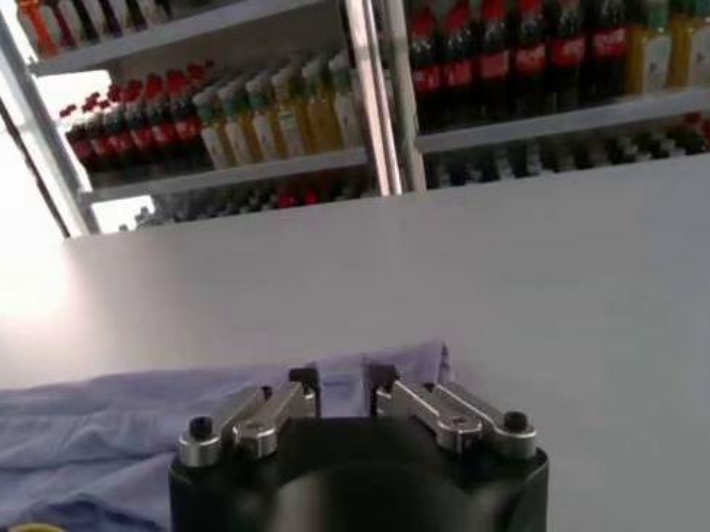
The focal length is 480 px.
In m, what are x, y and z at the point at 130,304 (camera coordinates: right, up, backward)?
(-0.255, -0.044, -0.531)

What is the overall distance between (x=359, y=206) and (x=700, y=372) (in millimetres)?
411

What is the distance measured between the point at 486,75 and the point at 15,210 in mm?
2341

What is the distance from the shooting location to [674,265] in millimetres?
397

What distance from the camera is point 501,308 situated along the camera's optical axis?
394 mm

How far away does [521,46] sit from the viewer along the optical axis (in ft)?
3.180

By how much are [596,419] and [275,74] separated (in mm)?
1083

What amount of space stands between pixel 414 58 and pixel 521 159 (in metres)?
0.377

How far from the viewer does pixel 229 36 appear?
4.462ft

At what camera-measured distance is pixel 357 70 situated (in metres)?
0.928

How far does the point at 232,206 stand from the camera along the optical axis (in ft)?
4.653

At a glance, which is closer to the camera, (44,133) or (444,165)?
(444,165)

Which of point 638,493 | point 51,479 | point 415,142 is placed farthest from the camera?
point 415,142

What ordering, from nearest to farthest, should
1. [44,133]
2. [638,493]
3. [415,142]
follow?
[638,493]
[415,142]
[44,133]

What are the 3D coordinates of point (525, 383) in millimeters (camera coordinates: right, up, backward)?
(112, -78, -322)

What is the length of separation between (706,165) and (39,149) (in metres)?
2.385

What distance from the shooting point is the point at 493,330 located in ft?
1.223

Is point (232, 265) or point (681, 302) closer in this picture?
point (681, 302)

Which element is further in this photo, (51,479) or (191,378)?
(191,378)

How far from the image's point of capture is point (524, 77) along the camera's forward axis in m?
0.996

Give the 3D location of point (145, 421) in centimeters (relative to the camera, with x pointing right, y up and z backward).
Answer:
(-15.4, -11.4, -34.1)

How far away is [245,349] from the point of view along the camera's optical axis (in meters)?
0.414

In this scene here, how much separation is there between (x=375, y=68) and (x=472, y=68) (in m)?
0.226
